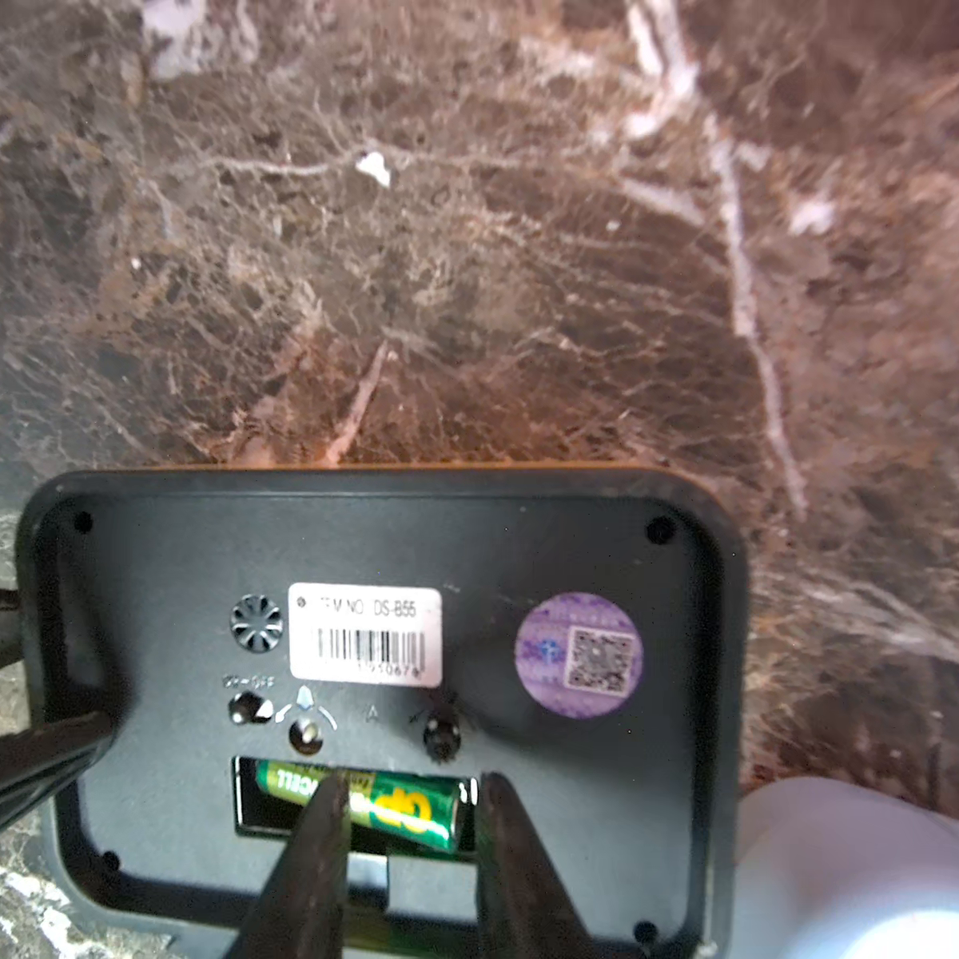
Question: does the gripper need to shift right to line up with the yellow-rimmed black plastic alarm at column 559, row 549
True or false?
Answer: True

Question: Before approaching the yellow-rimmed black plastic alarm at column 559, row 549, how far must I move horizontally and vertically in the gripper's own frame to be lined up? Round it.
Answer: You'd move 3 cm right and 3 cm up.

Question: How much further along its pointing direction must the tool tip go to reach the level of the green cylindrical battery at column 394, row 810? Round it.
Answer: 1 cm ahead.

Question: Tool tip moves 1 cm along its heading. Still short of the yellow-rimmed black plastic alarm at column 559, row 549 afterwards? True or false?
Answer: True

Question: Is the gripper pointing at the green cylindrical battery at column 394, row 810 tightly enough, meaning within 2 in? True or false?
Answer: True

